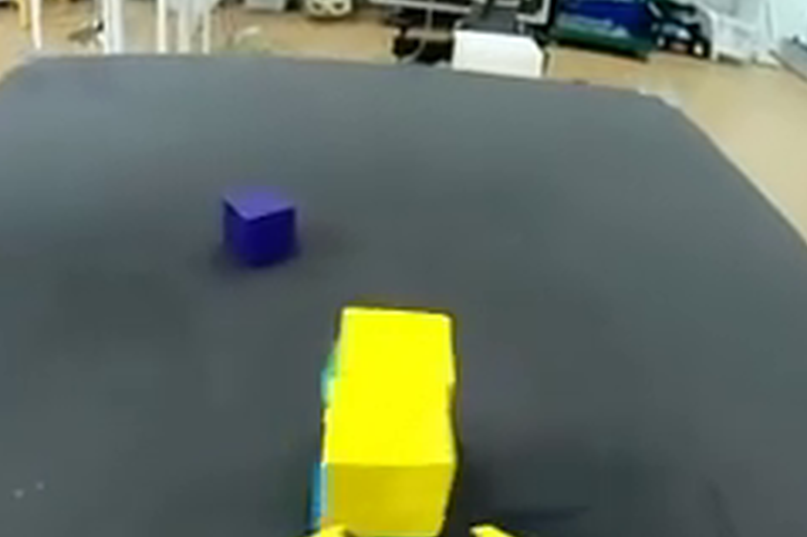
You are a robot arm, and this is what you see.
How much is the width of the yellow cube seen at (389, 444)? around 30 mm
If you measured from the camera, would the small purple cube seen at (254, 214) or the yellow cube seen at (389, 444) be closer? the yellow cube
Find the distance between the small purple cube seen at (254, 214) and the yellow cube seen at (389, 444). around 228 mm
